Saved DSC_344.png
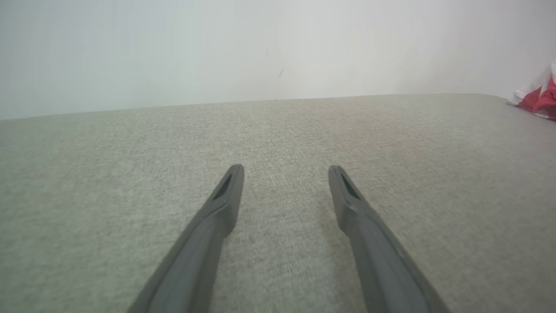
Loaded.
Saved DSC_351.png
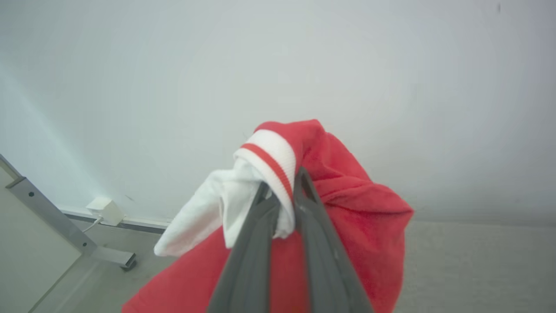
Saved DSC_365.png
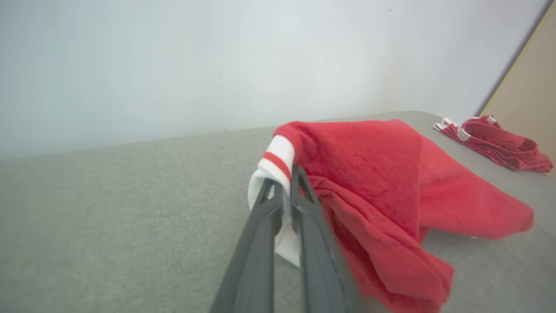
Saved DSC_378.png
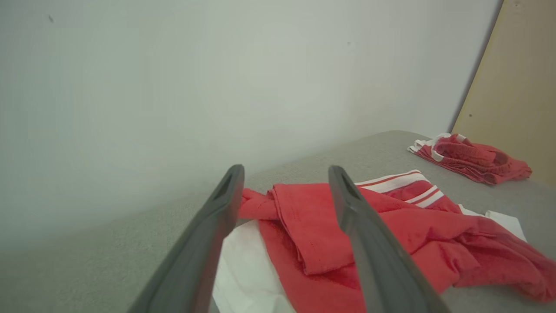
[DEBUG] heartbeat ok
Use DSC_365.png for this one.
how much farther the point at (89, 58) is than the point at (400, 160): 19 centimeters
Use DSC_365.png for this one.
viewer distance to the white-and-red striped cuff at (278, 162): 10 centimeters
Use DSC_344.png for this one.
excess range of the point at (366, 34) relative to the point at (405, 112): 21 centimeters
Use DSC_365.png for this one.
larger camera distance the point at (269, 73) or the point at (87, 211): the point at (269, 73)
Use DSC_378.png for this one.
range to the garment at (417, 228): 20 centimeters
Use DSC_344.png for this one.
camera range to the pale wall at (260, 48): 40 centimeters
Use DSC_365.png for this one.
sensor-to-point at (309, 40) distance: 45 centimeters
